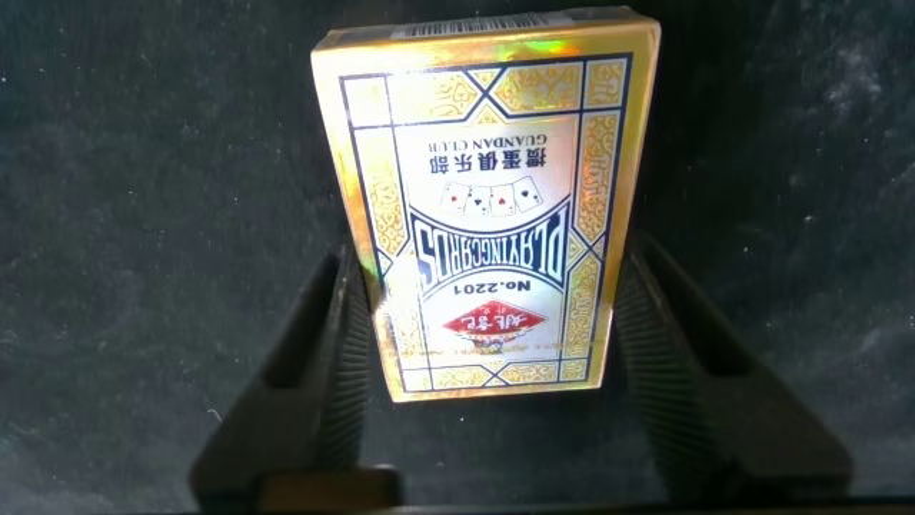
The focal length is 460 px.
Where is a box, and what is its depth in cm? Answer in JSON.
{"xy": [483, 109], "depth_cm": 8.8}
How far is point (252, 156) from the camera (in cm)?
10.7
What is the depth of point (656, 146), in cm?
10.8
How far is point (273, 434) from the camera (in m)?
0.07
